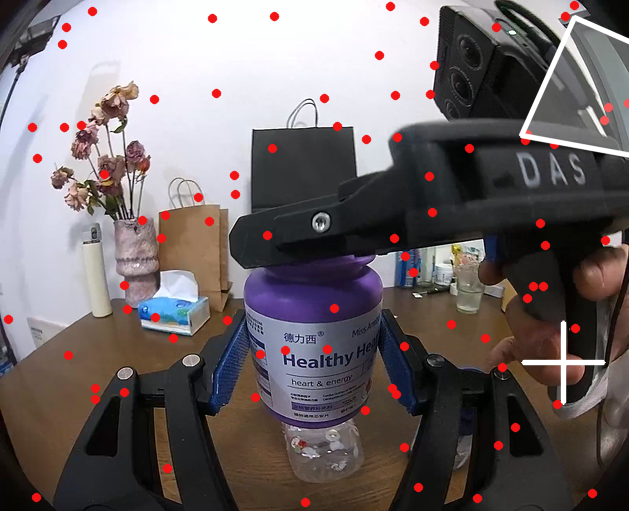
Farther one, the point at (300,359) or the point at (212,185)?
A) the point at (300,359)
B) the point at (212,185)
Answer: B
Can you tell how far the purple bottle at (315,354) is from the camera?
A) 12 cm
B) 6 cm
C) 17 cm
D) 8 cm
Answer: D
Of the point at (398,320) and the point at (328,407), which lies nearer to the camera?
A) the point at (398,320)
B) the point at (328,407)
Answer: B
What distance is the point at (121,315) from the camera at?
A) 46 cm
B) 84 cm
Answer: A
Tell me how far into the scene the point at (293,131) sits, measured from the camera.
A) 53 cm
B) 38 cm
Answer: A
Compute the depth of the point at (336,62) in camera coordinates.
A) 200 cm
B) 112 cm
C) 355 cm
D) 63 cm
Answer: D
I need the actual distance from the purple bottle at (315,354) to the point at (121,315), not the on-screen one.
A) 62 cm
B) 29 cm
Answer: A
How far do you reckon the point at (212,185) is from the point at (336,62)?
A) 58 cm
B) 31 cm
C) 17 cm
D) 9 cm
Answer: A
